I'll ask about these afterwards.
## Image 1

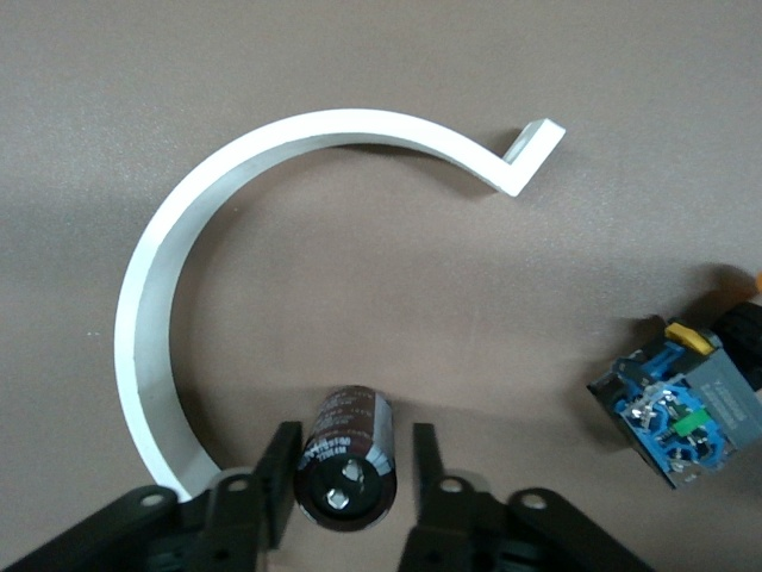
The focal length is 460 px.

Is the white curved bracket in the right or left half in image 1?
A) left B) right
A
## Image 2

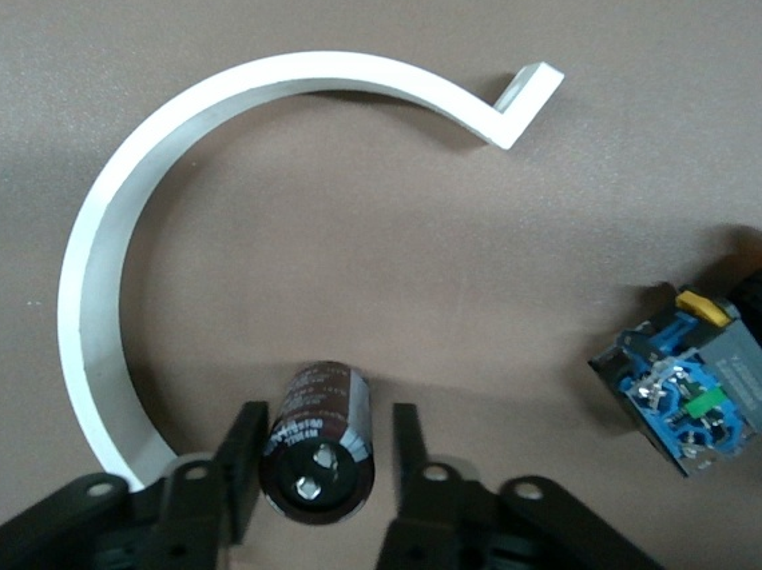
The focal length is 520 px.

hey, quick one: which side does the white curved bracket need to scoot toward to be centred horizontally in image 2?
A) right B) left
A
